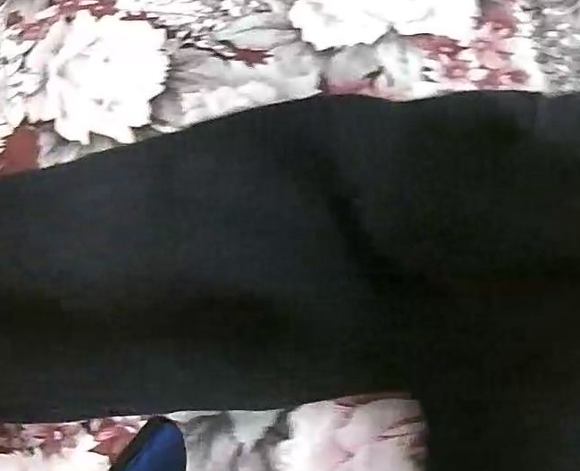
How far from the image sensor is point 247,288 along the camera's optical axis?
0.21 m

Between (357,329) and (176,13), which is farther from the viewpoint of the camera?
(176,13)

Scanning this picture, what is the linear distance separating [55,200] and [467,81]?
204mm

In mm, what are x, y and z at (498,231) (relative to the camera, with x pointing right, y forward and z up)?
(89, 225, 2)

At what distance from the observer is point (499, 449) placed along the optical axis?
0.19 meters

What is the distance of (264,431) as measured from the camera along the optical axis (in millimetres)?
206

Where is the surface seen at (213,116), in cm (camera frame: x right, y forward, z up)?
(-3.6, 24.6, 5.4)

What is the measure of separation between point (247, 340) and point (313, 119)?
0.10 m

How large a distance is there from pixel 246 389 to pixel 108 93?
0.490ft

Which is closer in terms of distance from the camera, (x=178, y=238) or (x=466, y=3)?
(x=178, y=238)

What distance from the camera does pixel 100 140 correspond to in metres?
0.24

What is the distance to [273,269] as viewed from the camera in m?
0.22

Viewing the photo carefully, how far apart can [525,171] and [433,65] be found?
0.07m

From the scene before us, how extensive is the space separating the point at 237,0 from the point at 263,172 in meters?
0.11

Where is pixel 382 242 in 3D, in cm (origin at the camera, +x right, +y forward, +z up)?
(3.8, 22.4, -0.3)

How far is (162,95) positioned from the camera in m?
0.25

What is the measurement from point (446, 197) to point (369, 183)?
3.4 cm

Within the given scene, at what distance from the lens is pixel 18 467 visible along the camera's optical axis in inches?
7.57

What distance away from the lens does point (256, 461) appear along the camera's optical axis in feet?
0.66

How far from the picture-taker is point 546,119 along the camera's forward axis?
24.2 cm

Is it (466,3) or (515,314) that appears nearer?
(515,314)
